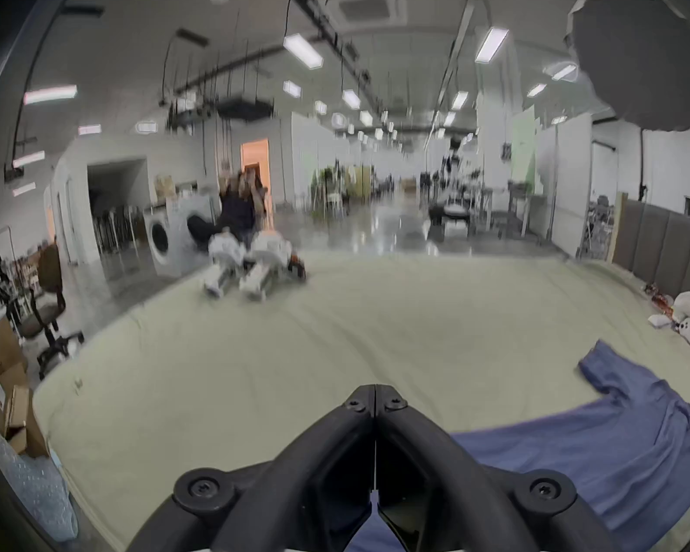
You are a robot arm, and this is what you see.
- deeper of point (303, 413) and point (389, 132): point (389, 132)
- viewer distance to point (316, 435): 0.2 feet
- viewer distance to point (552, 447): 0.6 feet
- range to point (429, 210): 12.7 feet
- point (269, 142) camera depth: 20.3 feet
